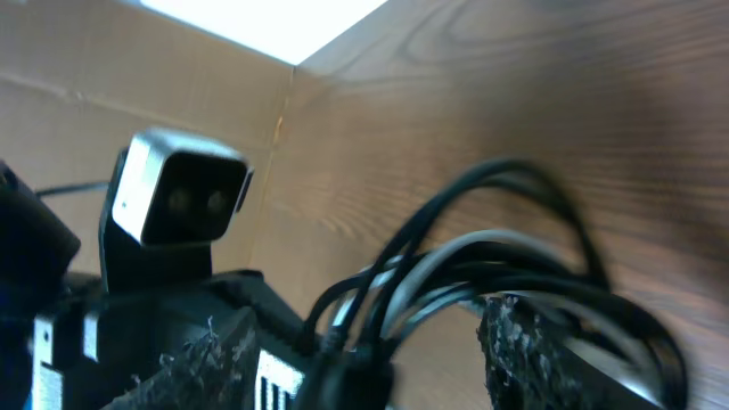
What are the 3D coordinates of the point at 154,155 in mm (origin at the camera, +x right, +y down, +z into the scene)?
(-75, -17, 134)

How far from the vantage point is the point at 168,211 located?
0.14 meters

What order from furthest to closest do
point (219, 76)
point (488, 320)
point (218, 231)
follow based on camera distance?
point (219, 76)
point (218, 231)
point (488, 320)

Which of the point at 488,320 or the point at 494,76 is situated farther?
the point at 494,76

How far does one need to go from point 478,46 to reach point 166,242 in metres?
0.33

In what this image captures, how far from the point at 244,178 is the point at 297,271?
1.602 feet

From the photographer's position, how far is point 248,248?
0.94 m

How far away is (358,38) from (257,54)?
14.55 inches

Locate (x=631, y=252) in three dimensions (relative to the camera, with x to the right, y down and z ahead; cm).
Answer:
(15.2, 2.8, 20.6)

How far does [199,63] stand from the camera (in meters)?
0.83

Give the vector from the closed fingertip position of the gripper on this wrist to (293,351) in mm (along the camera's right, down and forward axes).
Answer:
(-24, 19, 39)

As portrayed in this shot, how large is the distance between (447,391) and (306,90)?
669 mm

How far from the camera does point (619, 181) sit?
220 millimetres

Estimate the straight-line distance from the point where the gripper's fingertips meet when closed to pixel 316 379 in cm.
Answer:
3.8

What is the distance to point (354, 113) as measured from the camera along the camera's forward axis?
0.57 meters

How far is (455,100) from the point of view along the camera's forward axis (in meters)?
0.37

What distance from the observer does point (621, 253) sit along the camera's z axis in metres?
0.21

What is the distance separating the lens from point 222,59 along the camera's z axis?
854mm

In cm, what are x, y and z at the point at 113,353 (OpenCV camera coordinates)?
(-8.5, 5.2, 12.6)

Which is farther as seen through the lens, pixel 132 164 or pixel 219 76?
pixel 219 76

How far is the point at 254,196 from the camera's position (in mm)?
927

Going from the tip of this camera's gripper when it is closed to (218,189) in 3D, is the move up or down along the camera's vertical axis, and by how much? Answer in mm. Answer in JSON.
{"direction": "up", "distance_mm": 41}

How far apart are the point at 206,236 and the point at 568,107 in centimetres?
24.8

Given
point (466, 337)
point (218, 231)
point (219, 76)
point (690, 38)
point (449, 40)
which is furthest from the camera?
point (219, 76)

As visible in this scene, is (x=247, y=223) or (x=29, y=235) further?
(x=247, y=223)

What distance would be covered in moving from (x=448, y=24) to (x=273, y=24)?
457 mm

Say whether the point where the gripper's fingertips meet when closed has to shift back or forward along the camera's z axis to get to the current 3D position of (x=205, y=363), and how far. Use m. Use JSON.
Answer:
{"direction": "back", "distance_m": 0.030}
